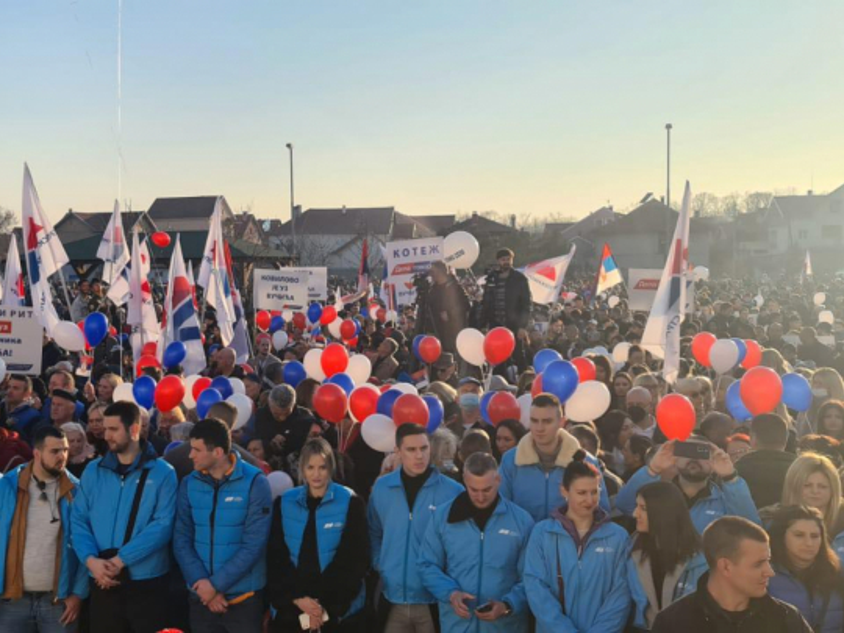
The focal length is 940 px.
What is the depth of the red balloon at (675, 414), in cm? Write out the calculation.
Opposite edges: (675, 393), (675, 441)
Real size ≈ 35.0 cm
Size in pixels = 441 - 393 = 48 px
Depth = focal length · real size / size in pixels = 940 · 35.0 / 48 = 685.4 cm
